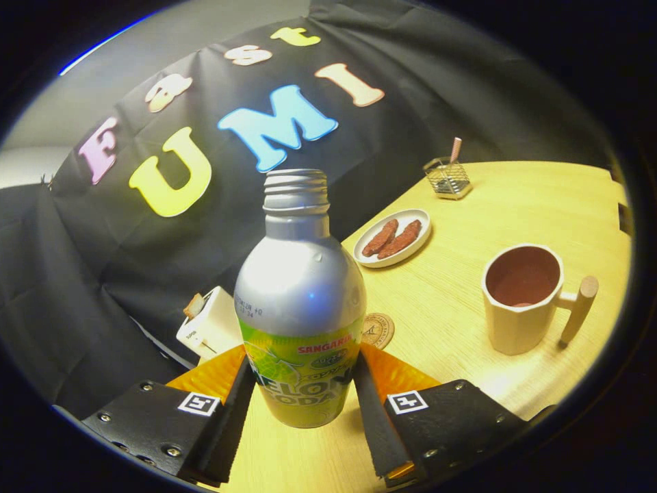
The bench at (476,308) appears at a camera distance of 0.243 metres.
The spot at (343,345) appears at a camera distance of 0.092 metres.
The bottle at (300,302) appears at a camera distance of 0.081 metres.
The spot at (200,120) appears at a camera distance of 0.576 metres.
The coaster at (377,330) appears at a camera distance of 0.321 metres.
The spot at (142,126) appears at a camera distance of 0.507 metres.
